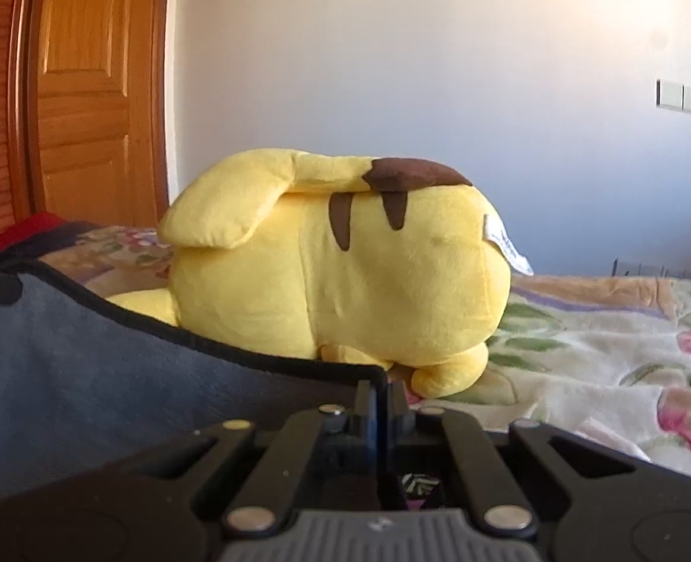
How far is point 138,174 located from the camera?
161.8 cm

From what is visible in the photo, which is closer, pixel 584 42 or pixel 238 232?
pixel 238 232

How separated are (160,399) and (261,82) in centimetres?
156.0

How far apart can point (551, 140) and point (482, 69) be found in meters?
0.310

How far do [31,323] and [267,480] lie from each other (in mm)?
199

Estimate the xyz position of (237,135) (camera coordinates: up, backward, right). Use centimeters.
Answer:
(56.9, -161.8, -43.1)

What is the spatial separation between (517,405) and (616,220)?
3.622 feet

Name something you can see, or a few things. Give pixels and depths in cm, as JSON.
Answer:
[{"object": "wooden door", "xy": [90, 65], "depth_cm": 126.0}, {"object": "towel", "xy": [103, 373], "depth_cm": 18.6}]

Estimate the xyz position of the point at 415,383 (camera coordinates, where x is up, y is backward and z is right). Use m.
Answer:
(-0.103, -0.427, 0.069)

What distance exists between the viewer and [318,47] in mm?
1379

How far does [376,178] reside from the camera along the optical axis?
0.418 meters

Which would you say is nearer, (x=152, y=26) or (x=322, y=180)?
(x=322, y=180)

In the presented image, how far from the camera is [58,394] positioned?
185 mm

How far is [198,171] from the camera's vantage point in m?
1.753

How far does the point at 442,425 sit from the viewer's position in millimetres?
88

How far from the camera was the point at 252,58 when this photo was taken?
148.5 cm

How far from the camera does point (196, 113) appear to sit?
5.446ft
